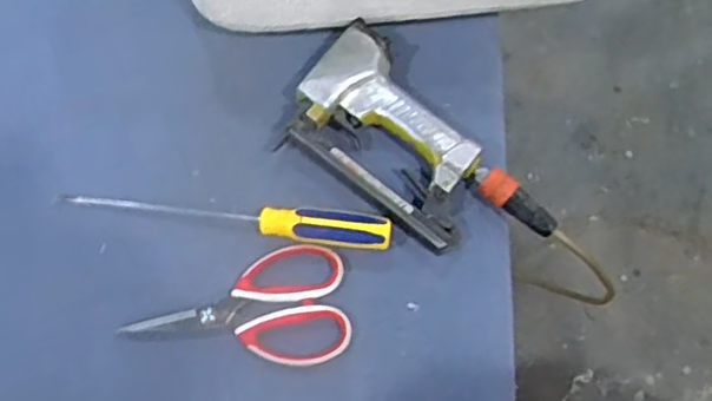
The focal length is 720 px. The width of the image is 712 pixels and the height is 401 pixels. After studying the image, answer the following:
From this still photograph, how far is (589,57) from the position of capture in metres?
1.441

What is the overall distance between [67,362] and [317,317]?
0.211 metres

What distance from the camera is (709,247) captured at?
138.9cm

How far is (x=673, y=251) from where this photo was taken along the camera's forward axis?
1.390 metres

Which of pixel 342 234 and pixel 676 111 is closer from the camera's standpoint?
pixel 342 234

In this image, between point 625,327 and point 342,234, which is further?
point 625,327

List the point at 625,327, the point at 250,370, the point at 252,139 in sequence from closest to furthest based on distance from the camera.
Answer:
the point at 250,370 < the point at 252,139 < the point at 625,327

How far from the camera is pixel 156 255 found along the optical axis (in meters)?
0.630

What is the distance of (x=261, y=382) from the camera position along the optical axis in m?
0.592

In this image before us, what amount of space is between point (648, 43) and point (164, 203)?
45.82 inches

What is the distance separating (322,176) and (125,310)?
0.671 ft

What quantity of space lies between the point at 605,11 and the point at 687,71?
211mm

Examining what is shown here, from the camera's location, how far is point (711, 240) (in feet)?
4.579

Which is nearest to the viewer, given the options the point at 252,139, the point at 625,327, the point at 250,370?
the point at 250,370

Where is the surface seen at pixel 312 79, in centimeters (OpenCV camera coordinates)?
(-3.8, -10.6, 63.1)

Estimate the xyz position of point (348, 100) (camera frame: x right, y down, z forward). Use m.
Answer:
(-0.007, -0.089, 0.642)

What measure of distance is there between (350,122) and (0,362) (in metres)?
0.360

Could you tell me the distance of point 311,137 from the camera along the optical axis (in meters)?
0.633

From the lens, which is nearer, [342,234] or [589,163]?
[342,234]

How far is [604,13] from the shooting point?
143.7 cm

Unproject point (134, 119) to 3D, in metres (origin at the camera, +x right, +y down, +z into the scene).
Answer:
(-0.208, -0.076, 0.677)

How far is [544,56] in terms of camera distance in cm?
142.2

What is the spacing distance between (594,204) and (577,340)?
27.0 cm
